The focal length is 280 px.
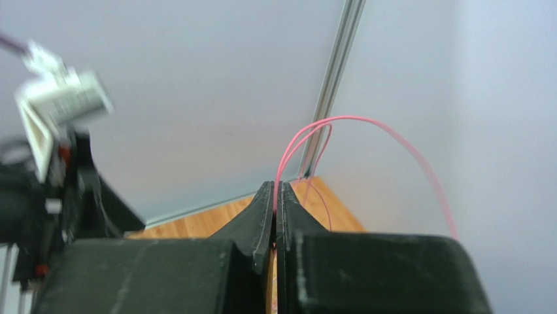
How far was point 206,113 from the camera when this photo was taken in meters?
0.64

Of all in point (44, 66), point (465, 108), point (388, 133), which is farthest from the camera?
point (388, 133)

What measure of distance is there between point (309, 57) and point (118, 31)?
0.41 meters

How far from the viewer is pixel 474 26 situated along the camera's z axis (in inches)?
17.75

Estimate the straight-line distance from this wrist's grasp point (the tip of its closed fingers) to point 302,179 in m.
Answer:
0.76

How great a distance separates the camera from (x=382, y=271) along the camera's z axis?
3.1 cm

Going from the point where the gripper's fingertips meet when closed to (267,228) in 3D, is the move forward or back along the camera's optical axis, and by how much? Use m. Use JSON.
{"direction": "back", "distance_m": 0.064}

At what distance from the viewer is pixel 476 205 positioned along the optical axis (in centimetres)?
51.1

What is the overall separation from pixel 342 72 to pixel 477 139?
0.35 m

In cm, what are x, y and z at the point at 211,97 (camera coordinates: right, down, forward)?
(-13.9, -12.5, 61.7)

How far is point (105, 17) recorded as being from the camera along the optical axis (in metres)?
0.43

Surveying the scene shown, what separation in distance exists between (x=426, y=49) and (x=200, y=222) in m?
0.63

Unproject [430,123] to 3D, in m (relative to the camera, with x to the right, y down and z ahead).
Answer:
(0.307, -0.062, 0.552)

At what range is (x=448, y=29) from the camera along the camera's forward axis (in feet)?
1.59

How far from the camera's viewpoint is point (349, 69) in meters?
0.70

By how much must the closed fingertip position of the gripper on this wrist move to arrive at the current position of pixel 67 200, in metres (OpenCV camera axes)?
(-0.150, 0.015, 0.053)

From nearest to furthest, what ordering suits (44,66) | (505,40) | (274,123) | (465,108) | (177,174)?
(44,66)
(505,40)
(465,108)
(177,174)
(274,123)

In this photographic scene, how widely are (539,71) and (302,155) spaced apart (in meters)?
0.60

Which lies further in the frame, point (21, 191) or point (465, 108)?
point (465, 108)

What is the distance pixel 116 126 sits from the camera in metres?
0.55

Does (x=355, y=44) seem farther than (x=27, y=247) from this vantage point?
Yes

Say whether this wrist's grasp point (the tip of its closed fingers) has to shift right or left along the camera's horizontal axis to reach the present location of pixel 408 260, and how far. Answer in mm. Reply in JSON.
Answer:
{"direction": "right", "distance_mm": 16}

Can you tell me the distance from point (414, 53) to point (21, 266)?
634 millimetres

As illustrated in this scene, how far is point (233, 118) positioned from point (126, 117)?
0.762 feet

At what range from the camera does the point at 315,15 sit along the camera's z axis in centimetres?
61.4

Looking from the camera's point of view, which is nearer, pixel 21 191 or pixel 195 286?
pixel 195 286

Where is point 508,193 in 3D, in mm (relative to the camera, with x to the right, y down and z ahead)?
(387, 64, 462)
